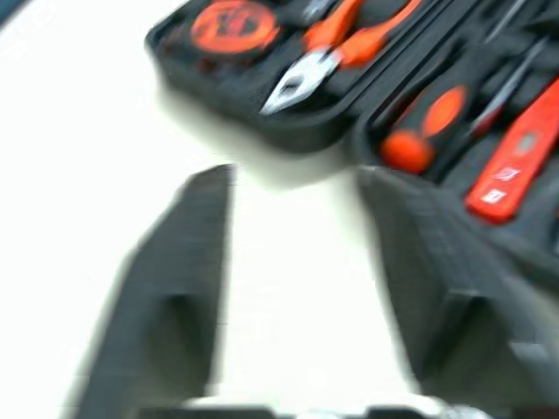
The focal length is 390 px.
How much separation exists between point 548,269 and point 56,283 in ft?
0.669

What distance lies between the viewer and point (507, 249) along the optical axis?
5.69 inches

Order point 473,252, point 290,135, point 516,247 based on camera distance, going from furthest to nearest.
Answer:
point 290,135, point 516,247, point 473,252

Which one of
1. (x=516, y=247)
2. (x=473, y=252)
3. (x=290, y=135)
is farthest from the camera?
(x=290, y=135)

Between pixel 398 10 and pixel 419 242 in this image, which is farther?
pixel 398 10

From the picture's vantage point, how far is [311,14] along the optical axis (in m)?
0.244

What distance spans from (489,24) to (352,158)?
123 millimetres

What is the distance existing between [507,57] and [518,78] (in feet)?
0.056

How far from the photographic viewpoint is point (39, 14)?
36.3 centimetres

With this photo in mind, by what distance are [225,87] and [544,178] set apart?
16.4 centimetres

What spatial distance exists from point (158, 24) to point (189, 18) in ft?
0.068

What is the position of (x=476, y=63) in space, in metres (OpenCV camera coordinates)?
(0.106, -0.078, 0.206)

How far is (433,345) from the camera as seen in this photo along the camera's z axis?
0.065m

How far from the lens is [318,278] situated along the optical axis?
0.164 m

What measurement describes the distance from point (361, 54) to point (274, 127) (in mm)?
65

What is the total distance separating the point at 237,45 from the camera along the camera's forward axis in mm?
226

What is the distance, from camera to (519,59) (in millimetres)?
209

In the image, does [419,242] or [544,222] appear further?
[544,222]

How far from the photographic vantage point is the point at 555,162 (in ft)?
0.560

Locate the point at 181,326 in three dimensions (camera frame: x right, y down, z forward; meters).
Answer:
(-0.016, 0.019, 0.063)

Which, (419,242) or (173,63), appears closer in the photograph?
(419,242)

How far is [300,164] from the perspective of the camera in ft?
0.684

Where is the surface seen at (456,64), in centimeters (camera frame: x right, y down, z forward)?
(9.5, -7.8, 20.5)
